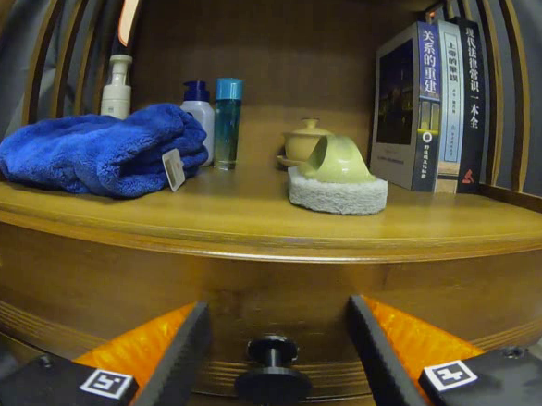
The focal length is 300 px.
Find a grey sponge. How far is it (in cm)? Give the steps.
Pixel: (336, 198)
Edge pixels: (288, 186), (385, 199)
Apparent size = sqrt((385 - 288)^2 + (199 - 186)^2) = 98 px
Actual size ≈ 7.5 cm
Distance = focal length * actual size / apparent size = 300 * 7.5 / 98 = 23.0 cm
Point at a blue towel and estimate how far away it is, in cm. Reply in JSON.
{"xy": [93, 153], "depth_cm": 19.0}
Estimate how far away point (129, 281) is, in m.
0.143
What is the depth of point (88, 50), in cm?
32.6
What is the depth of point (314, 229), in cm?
17.4
